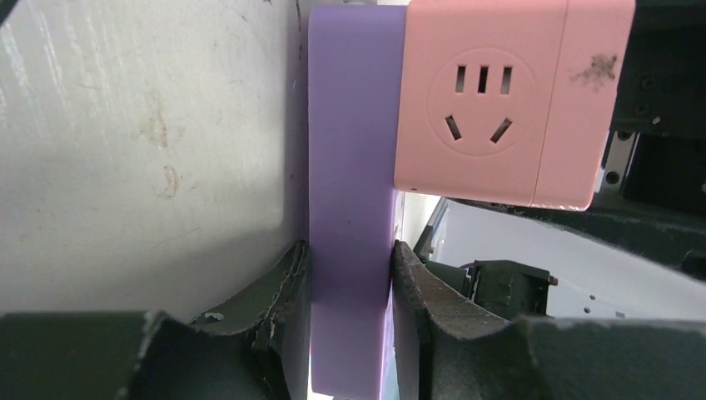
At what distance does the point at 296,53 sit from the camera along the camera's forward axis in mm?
133

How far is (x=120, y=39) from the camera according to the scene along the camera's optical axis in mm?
78

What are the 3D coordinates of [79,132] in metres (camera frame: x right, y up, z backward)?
(-0.060, 0.014, -0.076)

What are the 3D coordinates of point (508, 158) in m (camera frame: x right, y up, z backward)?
(0.046, 0.013, -0.114)

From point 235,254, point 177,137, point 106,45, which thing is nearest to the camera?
point 106,45

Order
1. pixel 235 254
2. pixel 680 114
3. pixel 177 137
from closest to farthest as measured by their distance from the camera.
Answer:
pixel 177 137, pixel 235 254, pixel 680 114

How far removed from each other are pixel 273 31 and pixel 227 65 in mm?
23

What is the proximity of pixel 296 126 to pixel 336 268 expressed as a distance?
63 millimetres

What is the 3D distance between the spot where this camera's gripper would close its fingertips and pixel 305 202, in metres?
0.029

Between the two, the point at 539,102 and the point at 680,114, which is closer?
the point at 539,102

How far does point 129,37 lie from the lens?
0.080m

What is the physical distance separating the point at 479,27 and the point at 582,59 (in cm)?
3.0

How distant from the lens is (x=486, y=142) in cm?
11.4

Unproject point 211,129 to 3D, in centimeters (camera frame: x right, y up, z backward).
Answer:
(-4.4, 2.1, -10.6)

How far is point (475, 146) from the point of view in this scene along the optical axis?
0.379ft

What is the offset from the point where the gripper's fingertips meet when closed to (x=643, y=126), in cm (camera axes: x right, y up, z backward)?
(12.1, 5.0, -0.5)

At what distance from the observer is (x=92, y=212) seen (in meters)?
0.080

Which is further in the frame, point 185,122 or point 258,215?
point 258,215

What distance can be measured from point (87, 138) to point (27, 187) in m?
0.015

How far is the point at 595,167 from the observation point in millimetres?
108

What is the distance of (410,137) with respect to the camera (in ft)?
0.394

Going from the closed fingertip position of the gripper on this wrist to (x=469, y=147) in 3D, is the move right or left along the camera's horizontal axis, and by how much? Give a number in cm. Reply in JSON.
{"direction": "right", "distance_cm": 3.6}

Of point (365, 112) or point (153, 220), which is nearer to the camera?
point (153, 220)

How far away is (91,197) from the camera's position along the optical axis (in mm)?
79

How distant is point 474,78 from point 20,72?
10.7 centimetres
